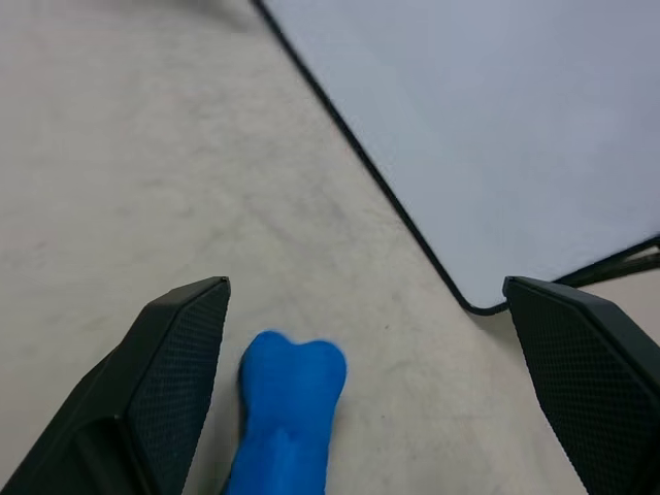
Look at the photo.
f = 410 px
[INFO] pixel (74, 107) depth beyond pixel (21, 199) (cm): 3
[INFO] camera range gap pixel (376, 393) over pixel (177, 274) (cm): 2
[INFO] depth to the eraser at (284, 418) (cm): 11
[INFO] depth at pixel (36, 190) (cm): 13
